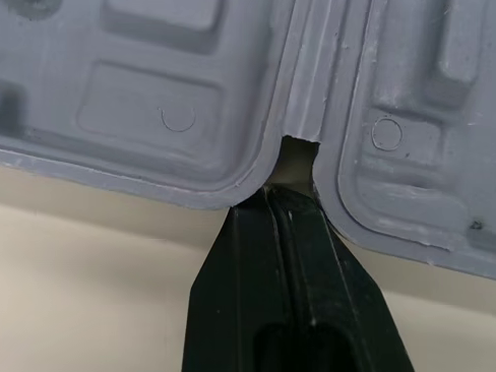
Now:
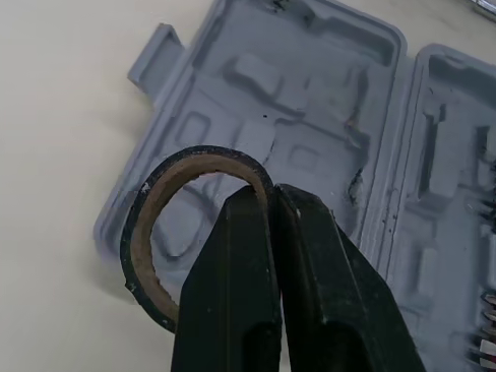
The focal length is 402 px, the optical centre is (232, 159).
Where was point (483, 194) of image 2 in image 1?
out of view
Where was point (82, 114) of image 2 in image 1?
out of view
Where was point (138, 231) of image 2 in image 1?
moved
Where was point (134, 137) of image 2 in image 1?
out of view
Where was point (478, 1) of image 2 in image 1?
out of view
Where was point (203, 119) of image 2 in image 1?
out of view
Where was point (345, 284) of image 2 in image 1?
on the gripper
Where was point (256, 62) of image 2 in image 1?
out of view
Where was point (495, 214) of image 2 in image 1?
out of view
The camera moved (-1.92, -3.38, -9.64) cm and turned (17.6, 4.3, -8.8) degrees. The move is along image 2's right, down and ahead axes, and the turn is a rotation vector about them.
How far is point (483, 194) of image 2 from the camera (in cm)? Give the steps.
Same point in image 1: out of view, so can't triangulate
Depth ~ 22.0 cm
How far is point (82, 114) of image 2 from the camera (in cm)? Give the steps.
Same point in image 1: out of view, so can't triangulate
Depth ~ 21.9 cm
